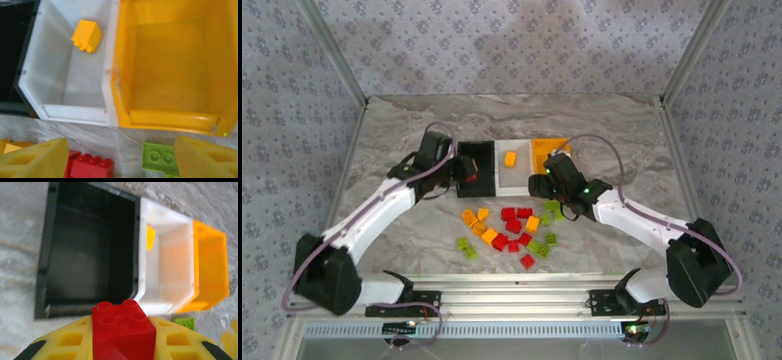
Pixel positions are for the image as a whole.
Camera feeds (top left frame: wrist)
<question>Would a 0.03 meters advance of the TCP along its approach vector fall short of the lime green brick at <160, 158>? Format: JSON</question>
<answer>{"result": true}</answer>
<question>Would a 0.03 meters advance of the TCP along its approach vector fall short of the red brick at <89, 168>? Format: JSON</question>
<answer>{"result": true}</answer>
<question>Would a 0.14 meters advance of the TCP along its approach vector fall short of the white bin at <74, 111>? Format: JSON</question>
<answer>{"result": false}</answer>
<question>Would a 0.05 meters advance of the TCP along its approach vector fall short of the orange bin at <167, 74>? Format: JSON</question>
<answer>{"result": true}</answer>
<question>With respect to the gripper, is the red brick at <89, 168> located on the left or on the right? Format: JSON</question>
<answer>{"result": "left"}</answer>
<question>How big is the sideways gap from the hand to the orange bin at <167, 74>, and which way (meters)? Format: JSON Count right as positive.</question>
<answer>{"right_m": 0.069}</answer>
